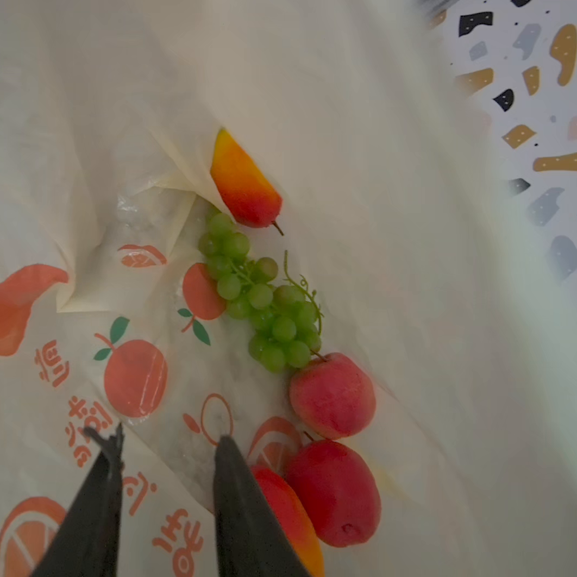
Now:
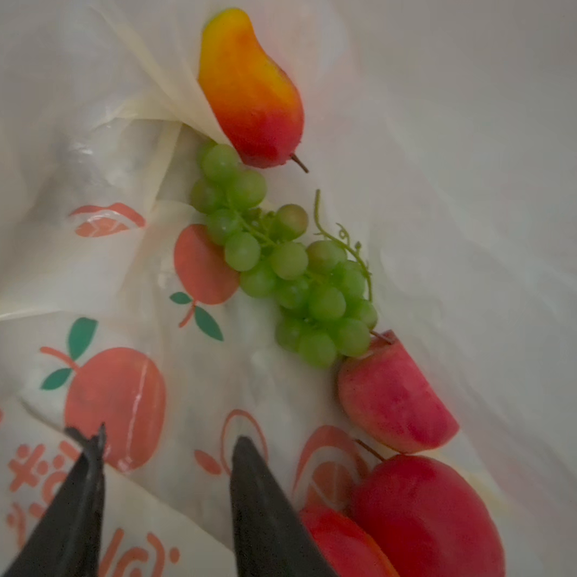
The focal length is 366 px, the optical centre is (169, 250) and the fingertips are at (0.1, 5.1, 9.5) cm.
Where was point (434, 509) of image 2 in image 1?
[340, 479]
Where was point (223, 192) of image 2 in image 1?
[221, 244]
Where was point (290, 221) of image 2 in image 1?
[266, 269]
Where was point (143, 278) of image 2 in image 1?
[161, 296]
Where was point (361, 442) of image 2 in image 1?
[300, 430]
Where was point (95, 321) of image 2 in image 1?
[128, 320]
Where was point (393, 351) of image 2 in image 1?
[326, 367]
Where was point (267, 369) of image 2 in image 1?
[237, 368]
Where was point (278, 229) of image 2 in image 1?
[257, 273]
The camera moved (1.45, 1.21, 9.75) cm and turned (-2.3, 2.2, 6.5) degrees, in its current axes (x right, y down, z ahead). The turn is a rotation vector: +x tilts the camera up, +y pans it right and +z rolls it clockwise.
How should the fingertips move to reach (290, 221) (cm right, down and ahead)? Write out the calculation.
Same point in image 1: (266, 269)
Lens distortion: small, but non-square pixels can throw off triangulation
Depth by eye ≈ 20.6 cm
Right of the camera = (x − centre x) × depth / focal length = (290 − 169) × 20.6 / 366 = 6.8 cm
Down from the camera = (y − centre y) × depth / focal length = (221 − 250) × 20.6 / 366 = -1.6 cm
Offset = (right, down, depth) − fingertips = (6.8, -1.6, 20.6) − (0.1, 5.1, 9.5) = (6.7, -6.7, 11.1) cm
Between the fingers? no
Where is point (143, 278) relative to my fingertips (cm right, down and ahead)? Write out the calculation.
Same point in image 1: (161, 296)
Lens distortion: small
Corrected for the turn = (161, 296) rotated by (2.3, -2.2, -6.5) degrees = (151, 283)
Shift in x = 151 − 143 = 8 px, too small to triangulate
Depth by eye ≈ 17.9 cm
Right of the camera = (x − centre x) × depth / focal length = (143 − 169) × 17.9 / 366 = -1.3 cm
Down from the camera = (y − centre y) × depth / focal length = (278 − 250) × 17.9 / 366 = 1.4 cm
Offset = (right, down, depth) − fingertips = (-1.3, 1.4, 17.9) − (0.1, 5.1, 9.5) = (-1.4, -3.7, 8.4) cm
Between the fingers? no
